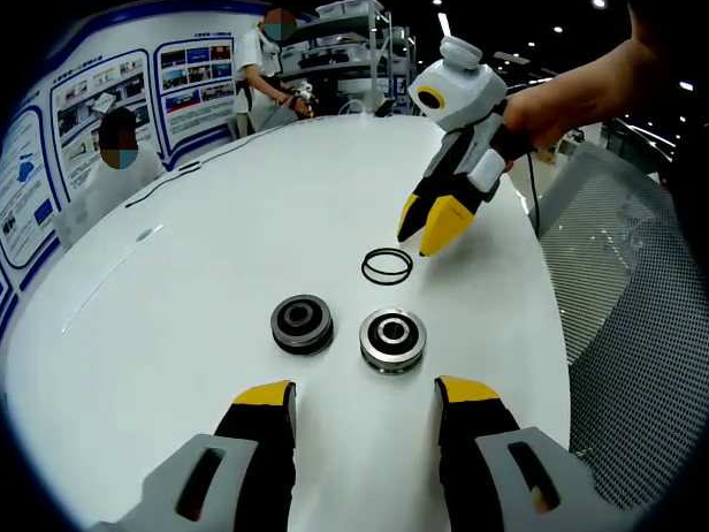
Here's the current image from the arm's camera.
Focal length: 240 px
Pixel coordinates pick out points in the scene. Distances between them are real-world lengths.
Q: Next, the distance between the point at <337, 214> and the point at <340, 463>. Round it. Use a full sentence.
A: Going straight from the point at <337, 214> to the point at <340, 463> covers 26cm.
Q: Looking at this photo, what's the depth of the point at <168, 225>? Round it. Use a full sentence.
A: From the viewpoint of this photo, the point at <168, 225> is 33cm away.
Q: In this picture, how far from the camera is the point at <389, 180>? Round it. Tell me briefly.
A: The camera is separated from the point at <389, 180> by 38cm.
